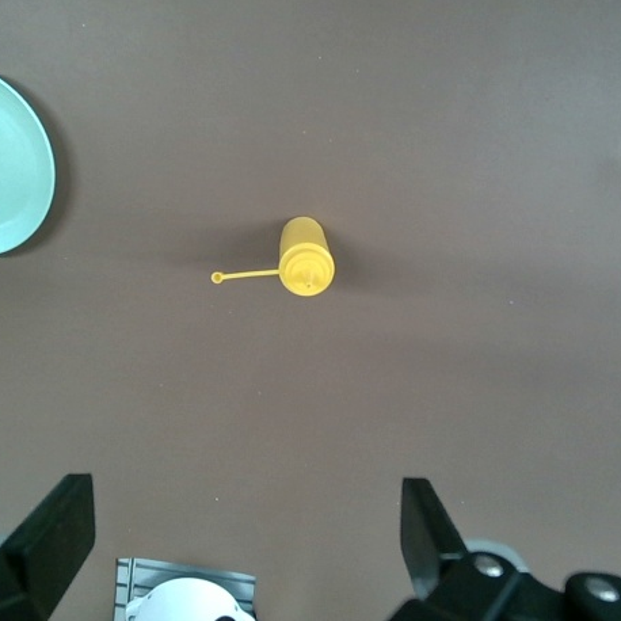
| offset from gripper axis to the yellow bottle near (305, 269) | Right by 1.1 inches, then up by 2.0 inches. |
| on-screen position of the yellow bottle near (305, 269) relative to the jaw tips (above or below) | Above. |
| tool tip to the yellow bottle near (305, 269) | 11.4 inches. |
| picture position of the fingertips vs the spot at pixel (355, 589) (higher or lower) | Higher. |
